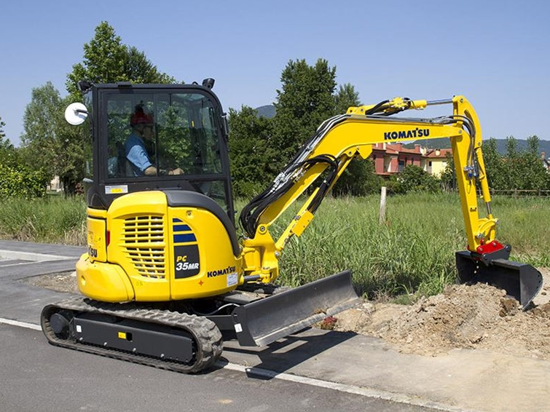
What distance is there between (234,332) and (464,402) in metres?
2.51

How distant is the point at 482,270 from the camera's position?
852cm

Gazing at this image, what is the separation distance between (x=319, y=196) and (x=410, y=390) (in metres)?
2.78

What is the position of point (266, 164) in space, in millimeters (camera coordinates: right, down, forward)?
(-527, -2485, 38343)

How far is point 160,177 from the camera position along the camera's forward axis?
270 inches

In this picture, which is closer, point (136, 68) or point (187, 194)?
point (187, 194)

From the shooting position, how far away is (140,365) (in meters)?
6.69

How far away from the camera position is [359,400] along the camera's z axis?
5.48 meters

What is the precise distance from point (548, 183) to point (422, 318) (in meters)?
19.8

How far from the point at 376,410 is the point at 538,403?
136 cm

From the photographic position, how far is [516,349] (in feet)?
22.2

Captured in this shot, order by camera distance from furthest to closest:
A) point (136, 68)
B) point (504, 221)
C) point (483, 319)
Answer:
1. point (136, 68)
2. point (504, 221)
3. point (483, 319)

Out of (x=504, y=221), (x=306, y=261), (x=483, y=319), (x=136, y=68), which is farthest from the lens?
(x=136, y=68)

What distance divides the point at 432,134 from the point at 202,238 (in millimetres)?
3289

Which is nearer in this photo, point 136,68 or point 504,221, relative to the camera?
point 504,221

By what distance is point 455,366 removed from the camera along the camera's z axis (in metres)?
6.31

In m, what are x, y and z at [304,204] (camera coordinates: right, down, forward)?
(0.36, -0.01, 7.85)

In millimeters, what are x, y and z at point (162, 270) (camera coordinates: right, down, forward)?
(-1161, 663, 6535)

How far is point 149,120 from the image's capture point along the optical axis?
687cm

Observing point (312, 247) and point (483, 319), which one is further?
point (312, 247)

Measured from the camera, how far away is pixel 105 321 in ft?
23.3

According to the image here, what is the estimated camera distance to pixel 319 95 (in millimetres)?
40546

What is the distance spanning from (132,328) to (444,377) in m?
3.24
